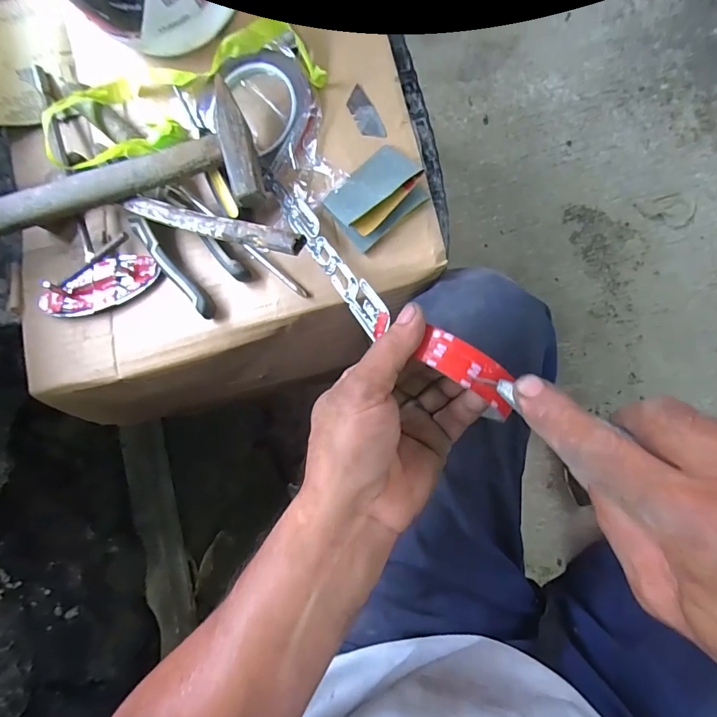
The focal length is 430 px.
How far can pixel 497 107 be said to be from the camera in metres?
0.82

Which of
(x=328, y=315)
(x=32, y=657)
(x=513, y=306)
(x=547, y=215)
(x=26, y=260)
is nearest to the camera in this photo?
(x=513, y=306)

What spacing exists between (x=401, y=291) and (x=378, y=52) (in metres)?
0.21

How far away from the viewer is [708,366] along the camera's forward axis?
72.7 cm

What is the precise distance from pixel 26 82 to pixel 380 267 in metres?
0.39

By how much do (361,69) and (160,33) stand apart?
0.553ft

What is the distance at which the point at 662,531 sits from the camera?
14.3cm

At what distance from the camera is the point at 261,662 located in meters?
0.22

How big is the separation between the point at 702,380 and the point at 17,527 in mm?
1066

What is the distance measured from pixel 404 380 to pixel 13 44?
1.638ft

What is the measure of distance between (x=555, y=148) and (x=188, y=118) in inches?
27.05

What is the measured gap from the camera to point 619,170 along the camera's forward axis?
789 millimetres

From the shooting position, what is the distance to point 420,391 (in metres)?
0.27

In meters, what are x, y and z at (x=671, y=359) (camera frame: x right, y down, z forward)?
(0.533, 0.002, 0.737)

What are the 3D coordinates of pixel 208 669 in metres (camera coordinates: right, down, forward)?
(-0.078, 0.162, 0.225)

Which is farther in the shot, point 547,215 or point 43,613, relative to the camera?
point 547,215

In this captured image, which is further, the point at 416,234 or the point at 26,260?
the point at 26,260

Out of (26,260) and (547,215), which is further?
(547,215)

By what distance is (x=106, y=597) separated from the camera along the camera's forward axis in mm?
654

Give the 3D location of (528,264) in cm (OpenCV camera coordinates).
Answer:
(31.1, -17.1, 78.8)

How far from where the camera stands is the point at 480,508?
1.125 ft

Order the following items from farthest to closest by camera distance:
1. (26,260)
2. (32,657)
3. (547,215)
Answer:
(547,215)
(32,657)
(26,260)

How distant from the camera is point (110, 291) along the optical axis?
37.3cm
